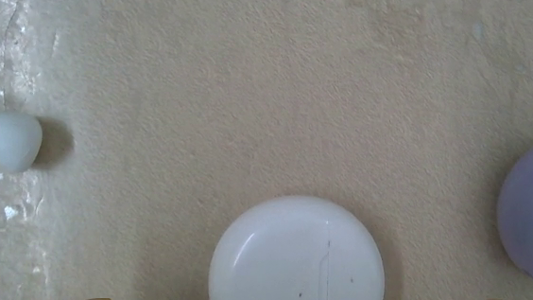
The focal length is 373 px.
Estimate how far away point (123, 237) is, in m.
0.11
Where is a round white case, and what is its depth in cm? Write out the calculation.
Location: (296, 282)
Edge pixels: (208, 283), (384, 283)
Span in the image = 384 - 208 = 176 px
True span ~ 4.9 cm
Distance from the camera = focal length * true span / span in the image = 373 * 4.9 / 176 = 10.4 cm
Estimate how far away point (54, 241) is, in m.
0.11
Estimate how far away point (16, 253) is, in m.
0.11
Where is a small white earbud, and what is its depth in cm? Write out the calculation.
Location: (14, 140)
Edge pixels: (17, 113), (17, 171)
Span in the image = 171 - 113 = 58 px
True span ~ 1.6 cm
Distance from the camera = focal length * true span / span in the image = 373 * 1.6 / 58 = 10.3 cm
